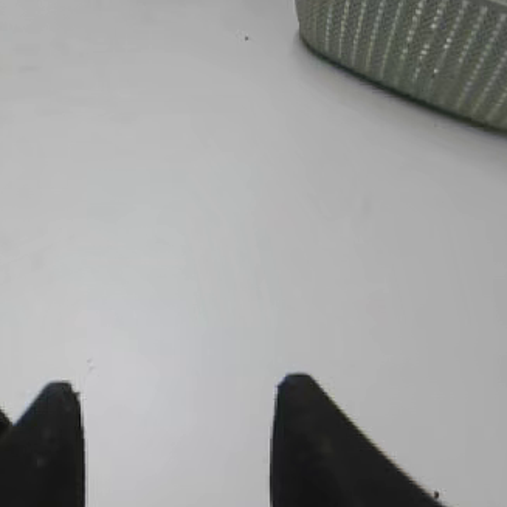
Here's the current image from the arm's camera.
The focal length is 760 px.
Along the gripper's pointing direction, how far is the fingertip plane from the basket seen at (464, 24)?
Something like 34.5 cm.
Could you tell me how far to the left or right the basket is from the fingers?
Probably 16.5 cm to the right.
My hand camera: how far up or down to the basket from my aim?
2.3 cm up in the tool frame.
